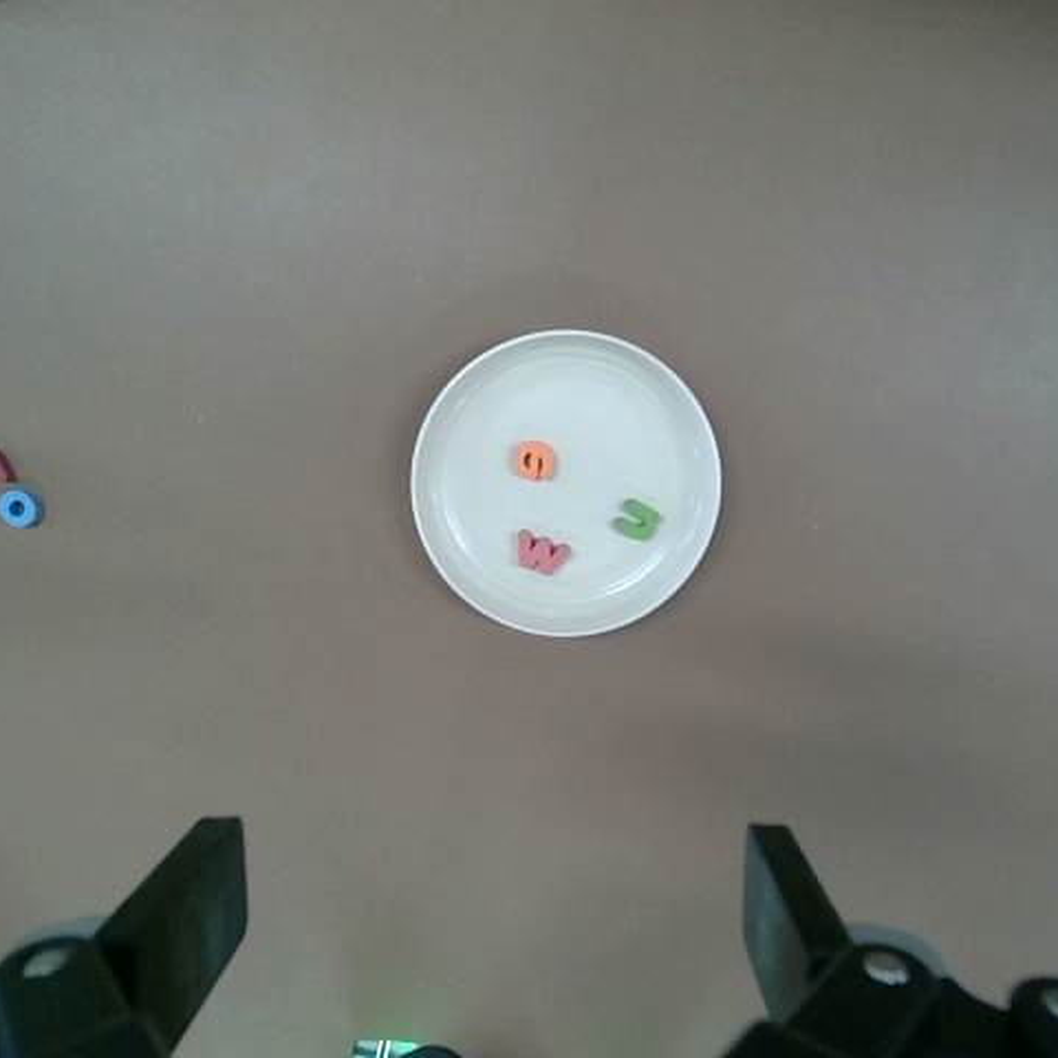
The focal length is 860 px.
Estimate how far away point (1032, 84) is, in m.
0.521
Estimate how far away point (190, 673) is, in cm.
59.9
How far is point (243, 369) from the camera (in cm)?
55.8
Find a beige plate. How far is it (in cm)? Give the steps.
Pixel: (598, 408)
Endpoints: (411, 484), (721, 484)
Apparent size = 721 - 411 = 310 px
Real size: about 19.9 cm
Distance = focal length * real size / apparent size = 860 * 19.9 / 310 = 55.2 cm
